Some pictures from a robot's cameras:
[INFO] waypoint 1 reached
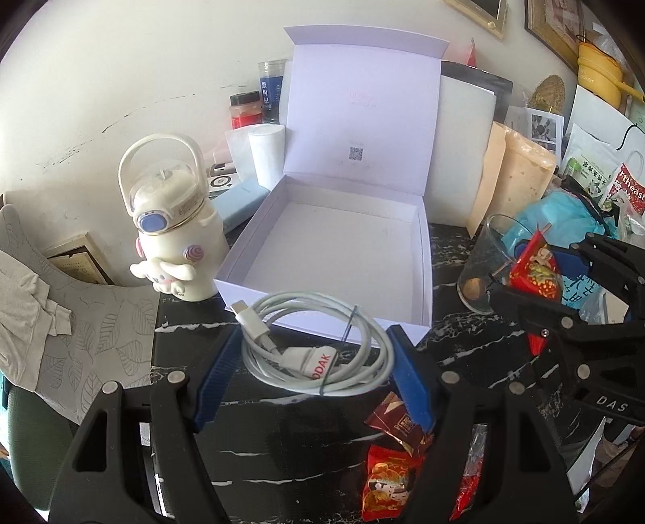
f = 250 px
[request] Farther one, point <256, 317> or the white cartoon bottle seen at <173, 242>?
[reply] The white cartoon bottle seen at <173, 242>, by depth.
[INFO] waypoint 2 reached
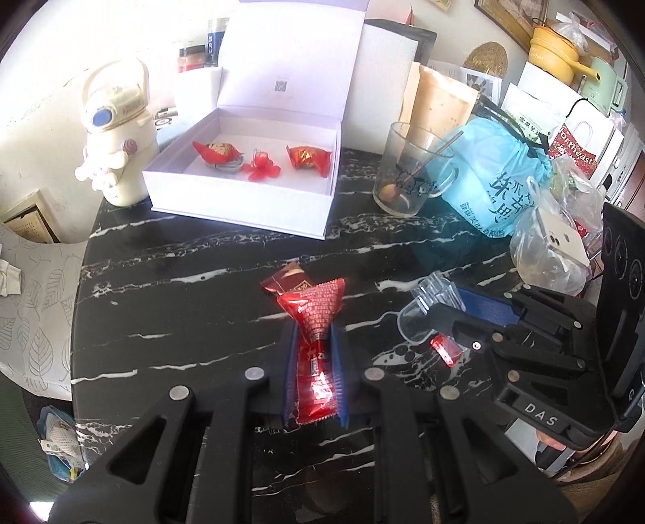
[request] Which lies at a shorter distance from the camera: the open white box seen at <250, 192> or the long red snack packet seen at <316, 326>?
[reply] The long red snack packet is closer.
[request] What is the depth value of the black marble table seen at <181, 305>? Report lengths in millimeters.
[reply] Somewhere near 200 millimetres.
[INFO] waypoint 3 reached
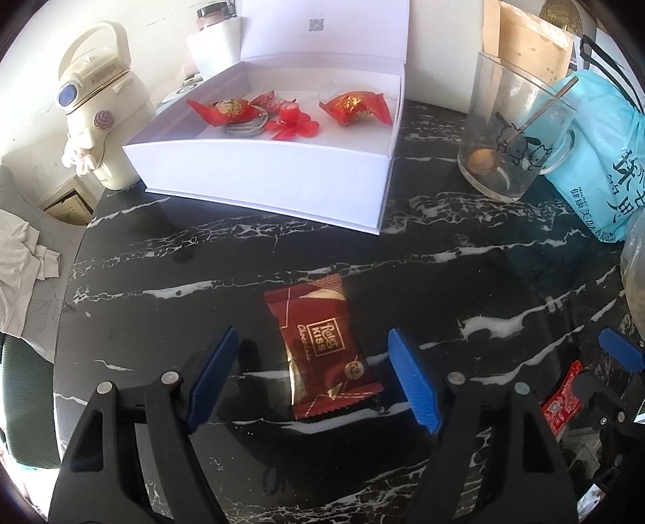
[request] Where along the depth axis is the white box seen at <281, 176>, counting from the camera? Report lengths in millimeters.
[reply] About 139 millimetres.
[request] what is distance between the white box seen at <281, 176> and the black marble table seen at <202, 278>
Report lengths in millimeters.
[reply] About 81 millimetres.
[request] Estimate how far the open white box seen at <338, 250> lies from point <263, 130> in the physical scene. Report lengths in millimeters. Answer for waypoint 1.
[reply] approx 217 millimetres
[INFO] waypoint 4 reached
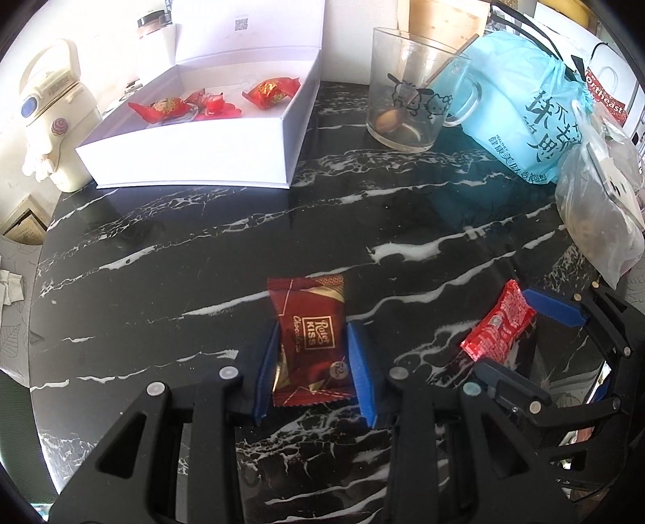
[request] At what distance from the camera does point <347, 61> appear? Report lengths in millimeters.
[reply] Estimated at 261 millimetres.
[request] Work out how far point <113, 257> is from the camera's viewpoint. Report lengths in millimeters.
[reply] I'd say 146 millimetres.
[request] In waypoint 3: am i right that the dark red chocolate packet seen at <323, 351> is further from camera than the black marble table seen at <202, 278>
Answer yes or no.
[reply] No
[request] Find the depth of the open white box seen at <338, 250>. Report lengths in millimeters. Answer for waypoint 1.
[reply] Close to 340 millimetres.
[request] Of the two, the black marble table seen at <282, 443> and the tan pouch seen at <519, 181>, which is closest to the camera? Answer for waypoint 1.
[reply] The black marble table is nearer.
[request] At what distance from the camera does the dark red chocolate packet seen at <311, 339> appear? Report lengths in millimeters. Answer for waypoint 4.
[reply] About 115 millimetres from the camera.
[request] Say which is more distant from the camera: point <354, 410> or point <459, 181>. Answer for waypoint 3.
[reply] Point <459, 181> sits farther back.
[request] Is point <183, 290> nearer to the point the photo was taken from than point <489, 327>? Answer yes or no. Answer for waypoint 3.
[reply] No
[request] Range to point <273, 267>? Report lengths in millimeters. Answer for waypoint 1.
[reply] 322 millimetres.
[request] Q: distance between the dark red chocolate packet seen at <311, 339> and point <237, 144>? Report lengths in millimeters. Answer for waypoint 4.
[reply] About 128 millimetres.
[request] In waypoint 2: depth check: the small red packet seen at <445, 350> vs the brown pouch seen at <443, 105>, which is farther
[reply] Probably the brown pouch.
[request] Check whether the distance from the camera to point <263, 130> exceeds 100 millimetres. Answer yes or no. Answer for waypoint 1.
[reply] Yes
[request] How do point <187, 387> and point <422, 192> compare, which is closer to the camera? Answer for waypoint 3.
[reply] Point <187, 387> is nearer.
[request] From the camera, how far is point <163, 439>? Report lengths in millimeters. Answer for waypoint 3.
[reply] Point <163, 439> sits about 43 millimetres away.
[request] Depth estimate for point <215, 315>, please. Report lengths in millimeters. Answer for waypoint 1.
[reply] Depth: 276 millimetres.
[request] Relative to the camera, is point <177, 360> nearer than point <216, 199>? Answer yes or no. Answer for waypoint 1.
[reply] Yes
